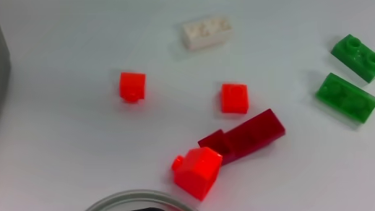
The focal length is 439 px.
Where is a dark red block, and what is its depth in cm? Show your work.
Position in the image: (245, 136)
Edges: (237, 126), (249, 154)
Span in the image = sqrt((249 - 237)^2 + (154 - 126)^2) = 30 px
Real span: about 1.7 cm
Distance = focal length * real span / span in the image = 439 * 1.7 / 30 = 24.9 cm
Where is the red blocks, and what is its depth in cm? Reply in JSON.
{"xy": [198, 171], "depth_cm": 22.1}
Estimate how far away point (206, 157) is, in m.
0.224
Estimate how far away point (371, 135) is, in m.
0.267
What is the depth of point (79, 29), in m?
0.316
